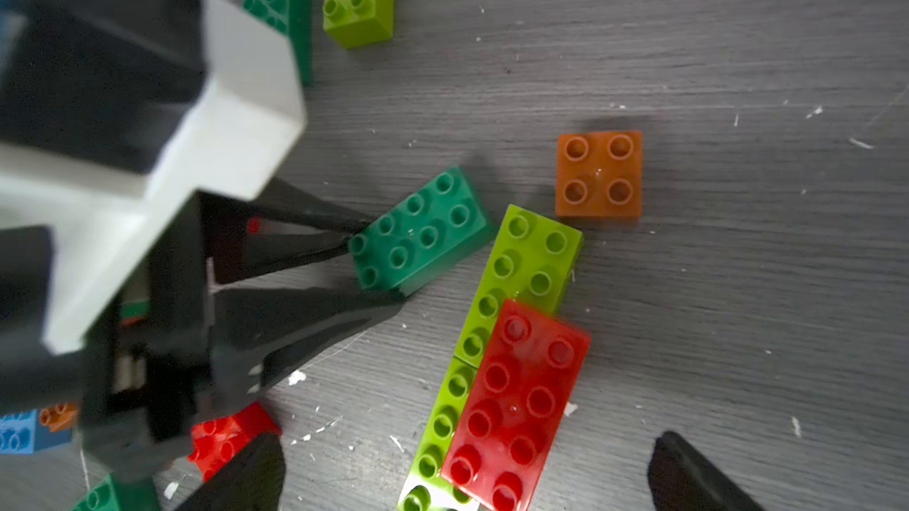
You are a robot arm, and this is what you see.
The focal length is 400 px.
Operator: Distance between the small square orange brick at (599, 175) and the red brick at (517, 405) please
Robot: 8.5 centimeters
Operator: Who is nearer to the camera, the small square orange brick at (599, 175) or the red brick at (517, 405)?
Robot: the red brick
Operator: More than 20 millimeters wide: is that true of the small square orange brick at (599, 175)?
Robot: yep
